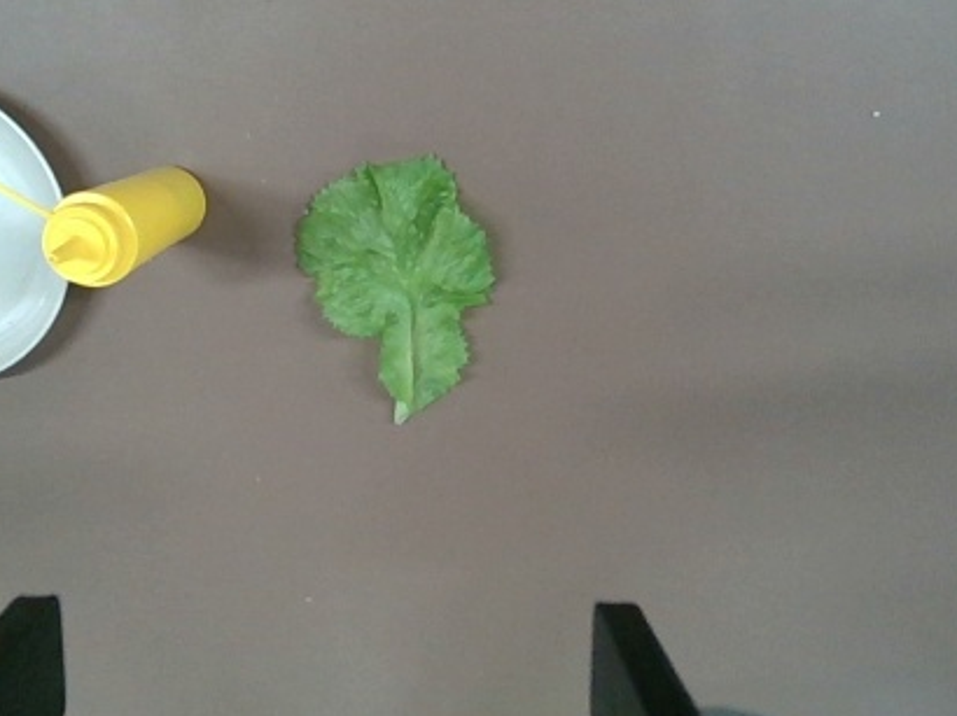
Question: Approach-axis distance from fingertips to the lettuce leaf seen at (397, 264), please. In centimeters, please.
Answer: around 40.7 cm

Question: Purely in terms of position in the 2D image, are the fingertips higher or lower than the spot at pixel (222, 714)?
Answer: higher

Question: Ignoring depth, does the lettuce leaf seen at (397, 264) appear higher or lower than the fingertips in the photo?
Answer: higher

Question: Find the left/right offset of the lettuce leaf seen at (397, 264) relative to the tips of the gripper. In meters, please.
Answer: right by 0.016 m

